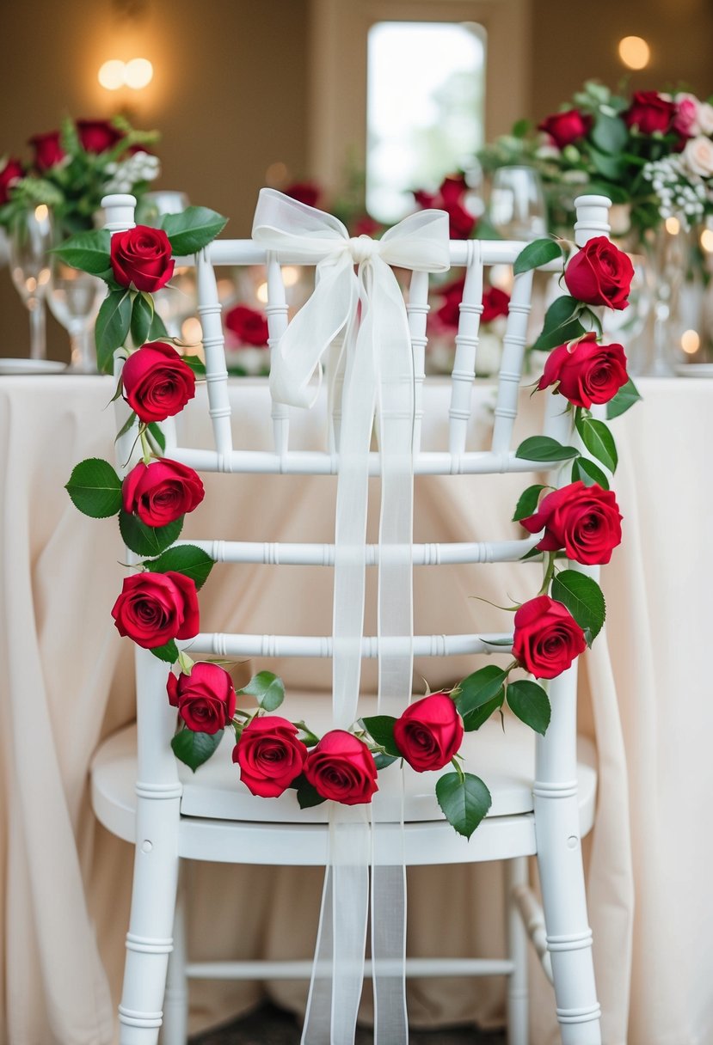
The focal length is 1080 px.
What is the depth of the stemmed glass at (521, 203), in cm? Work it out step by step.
Opposite edges: (518, 166), (518, 241)
Actual size ≈ 11.1 cm
Size in pixels = 241 - 166 = 75 px
Distance from the camera = focal length · actual size / size in pixels = 1080 · 11.1 / 75 = 159.8 cm
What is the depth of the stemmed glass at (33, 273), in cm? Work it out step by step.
Opposite edges: (32, 209), (32, 360)
Actual size ≈ 21.1 cm
Size in pixels = 360 - 209 = 151 px
Distance from the camera = focal length · actual size / size in pixels = 1080 · 21.1 / 151 = 150.9 cm
